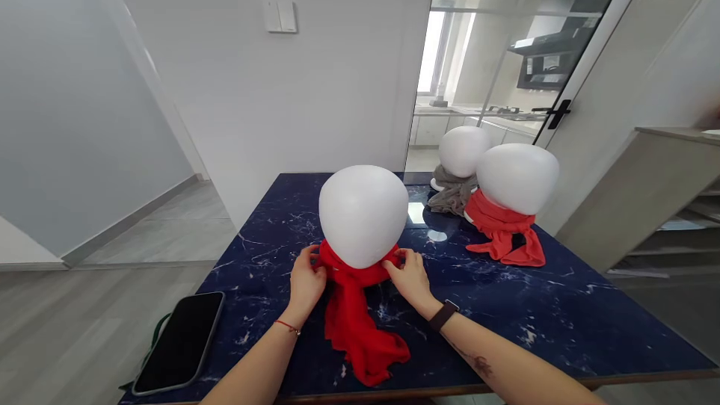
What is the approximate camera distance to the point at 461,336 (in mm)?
355

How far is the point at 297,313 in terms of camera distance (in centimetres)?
37.3

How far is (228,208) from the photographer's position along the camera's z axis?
1159mm

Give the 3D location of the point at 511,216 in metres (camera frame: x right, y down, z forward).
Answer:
(0.378, 0.043, 0.582)

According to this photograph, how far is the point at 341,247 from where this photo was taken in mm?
387

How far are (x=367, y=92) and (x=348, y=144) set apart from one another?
24.2 cm

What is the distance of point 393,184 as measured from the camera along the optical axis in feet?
1.299

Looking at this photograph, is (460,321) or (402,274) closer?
(460,321)

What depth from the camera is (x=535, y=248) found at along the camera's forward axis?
0.551 m

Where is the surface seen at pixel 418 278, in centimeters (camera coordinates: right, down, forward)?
(10.1, 17.1, 41.8)

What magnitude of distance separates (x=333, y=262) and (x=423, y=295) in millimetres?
178

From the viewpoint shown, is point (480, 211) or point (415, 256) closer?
point (415, 256)

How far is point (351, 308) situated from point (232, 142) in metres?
1.104

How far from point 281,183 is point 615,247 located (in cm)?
160.9

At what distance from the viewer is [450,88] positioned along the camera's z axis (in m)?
2.765

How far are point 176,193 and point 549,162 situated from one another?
283.7 centimetres

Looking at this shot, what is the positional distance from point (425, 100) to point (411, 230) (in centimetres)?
310.0

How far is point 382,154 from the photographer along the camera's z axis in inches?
33.56

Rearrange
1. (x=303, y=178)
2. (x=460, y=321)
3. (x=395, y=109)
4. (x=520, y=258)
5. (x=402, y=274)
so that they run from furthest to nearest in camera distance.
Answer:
(x=303, y=178) > (x=395, y=109) > (x=520, y=258) > (x=402, y=274) > (x=460, y=321)

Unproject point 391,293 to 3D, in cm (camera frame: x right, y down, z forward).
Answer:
(5.9, 22.2, 46.2)

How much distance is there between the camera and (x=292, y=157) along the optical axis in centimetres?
91.7

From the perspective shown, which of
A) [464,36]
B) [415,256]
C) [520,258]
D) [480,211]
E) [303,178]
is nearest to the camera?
[415,256]

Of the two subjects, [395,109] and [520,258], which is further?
[395,109]
